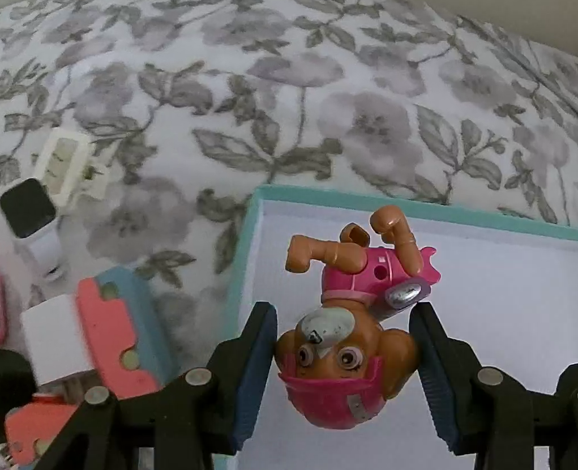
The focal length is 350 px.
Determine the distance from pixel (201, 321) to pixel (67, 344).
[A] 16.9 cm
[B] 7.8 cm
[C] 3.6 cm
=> B
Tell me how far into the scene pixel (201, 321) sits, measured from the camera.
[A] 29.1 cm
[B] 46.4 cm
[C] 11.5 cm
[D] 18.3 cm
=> D
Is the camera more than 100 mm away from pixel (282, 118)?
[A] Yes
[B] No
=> A
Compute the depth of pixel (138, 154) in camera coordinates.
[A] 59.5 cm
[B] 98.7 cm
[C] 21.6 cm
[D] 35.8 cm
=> C
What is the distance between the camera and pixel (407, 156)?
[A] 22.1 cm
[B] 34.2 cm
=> A
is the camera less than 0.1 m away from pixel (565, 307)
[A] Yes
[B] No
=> B
